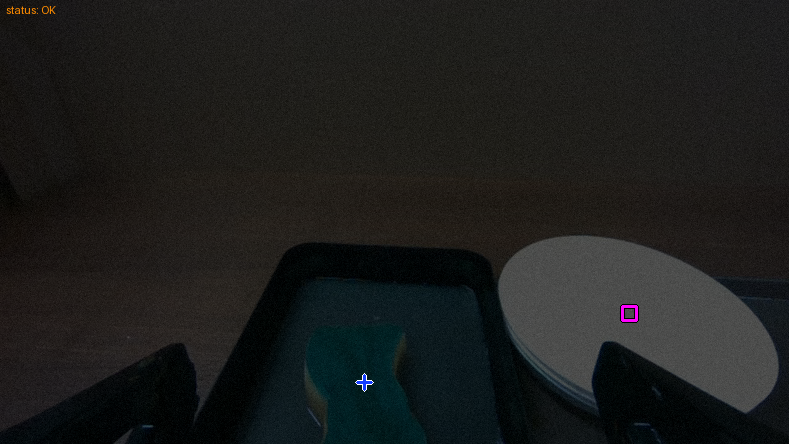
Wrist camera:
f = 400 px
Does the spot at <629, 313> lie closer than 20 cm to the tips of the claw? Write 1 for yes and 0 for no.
0
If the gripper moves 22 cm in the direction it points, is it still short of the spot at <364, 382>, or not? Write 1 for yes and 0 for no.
0
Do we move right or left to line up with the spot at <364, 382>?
left
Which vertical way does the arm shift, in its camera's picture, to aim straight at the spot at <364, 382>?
down
